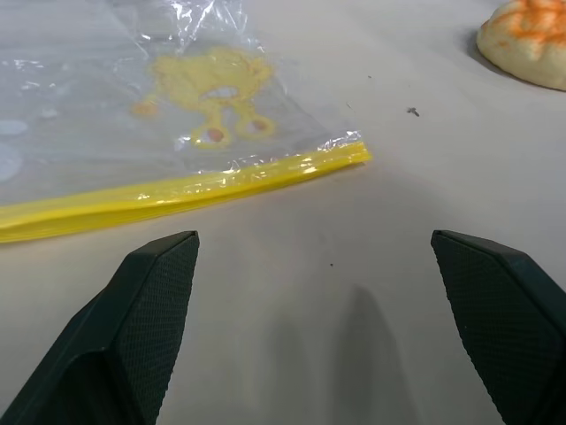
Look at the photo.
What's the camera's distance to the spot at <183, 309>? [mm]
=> approximately 90 mm
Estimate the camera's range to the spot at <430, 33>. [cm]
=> approximately 27.2 cm
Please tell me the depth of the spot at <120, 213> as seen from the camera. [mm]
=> approximately 129 mm
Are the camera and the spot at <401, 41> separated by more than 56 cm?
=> no
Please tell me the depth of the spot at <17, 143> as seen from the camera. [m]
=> approximately 0.142 m
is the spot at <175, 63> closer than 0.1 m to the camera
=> no
